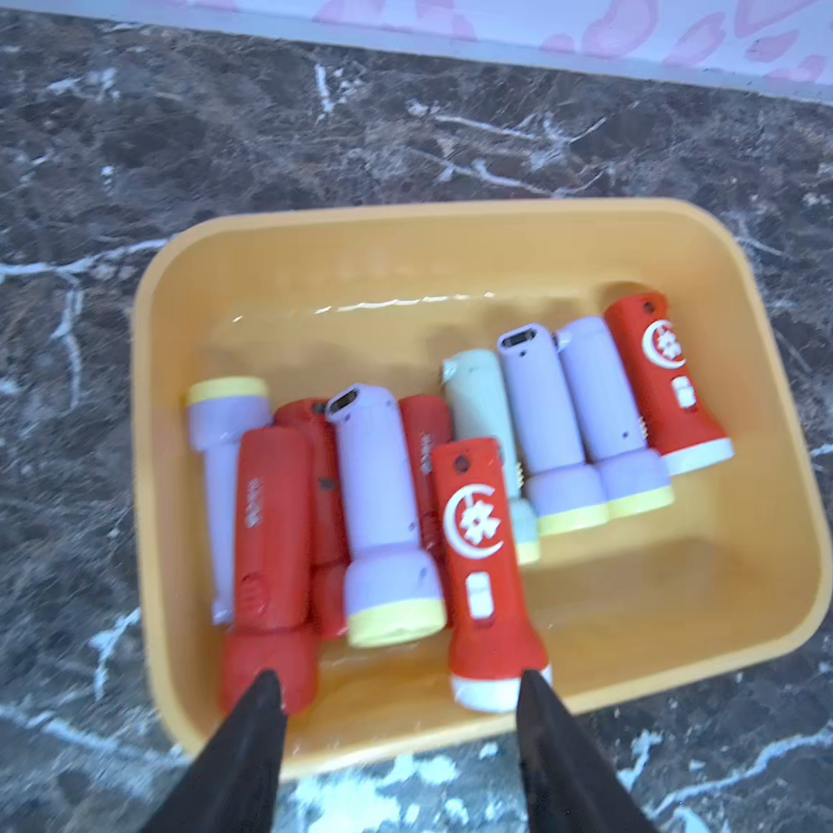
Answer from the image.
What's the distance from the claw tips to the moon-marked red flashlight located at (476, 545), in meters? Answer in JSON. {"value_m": 0.143}
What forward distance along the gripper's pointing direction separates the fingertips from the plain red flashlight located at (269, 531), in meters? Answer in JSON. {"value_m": 0.115}
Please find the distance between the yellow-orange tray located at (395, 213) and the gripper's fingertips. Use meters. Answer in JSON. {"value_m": 0.228}
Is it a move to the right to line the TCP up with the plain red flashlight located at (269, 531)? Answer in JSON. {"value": false}
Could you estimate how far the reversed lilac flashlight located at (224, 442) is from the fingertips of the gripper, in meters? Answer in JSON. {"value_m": 0.190}
